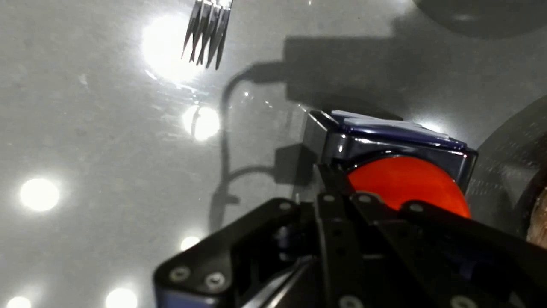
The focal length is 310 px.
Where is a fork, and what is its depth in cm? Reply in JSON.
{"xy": [208, 32], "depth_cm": 23.2}
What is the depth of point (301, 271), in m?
0.091
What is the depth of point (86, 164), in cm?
25.4
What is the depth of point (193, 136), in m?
0.252
